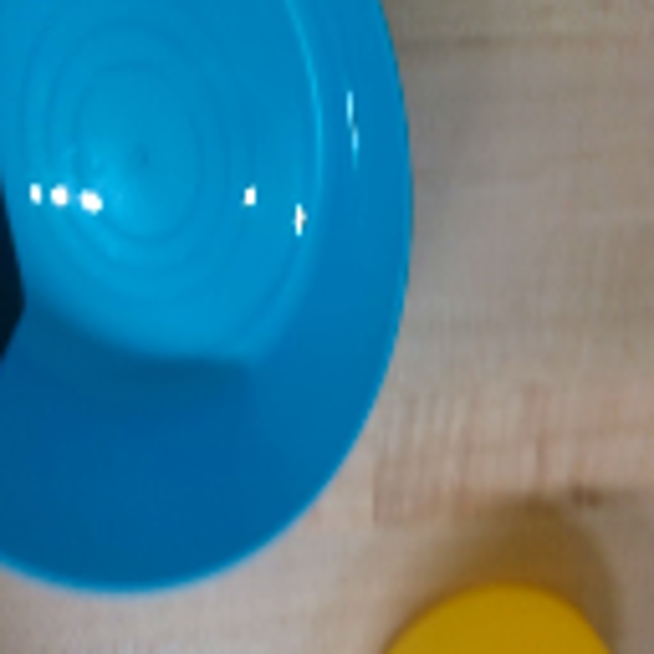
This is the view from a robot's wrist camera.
- distance camera the bowl at (x=181, y=283)
(a) 3.1 cm (b) 9.7 cm (c) 5.5 cm (d) 16.9 cm
- d
- distance camera the point at (x=104, y=513)
(a) 9.6 cm (b) 15.1 cm (c) 23.9 cm
- b
- distance camera the point at (x=457, y=441)
(a) 9.6 cm (b) 19.5 cm
- b
- distance camera the point at (x=416, y=523)
(a) 6.9 cm (b) 14.1 cm (c) 20.2 cm (d) 9.9 cm
- c
- distance camera the point at (x=222, y=120)
(a) 8.2 cm (b) 15.8 cm
- b
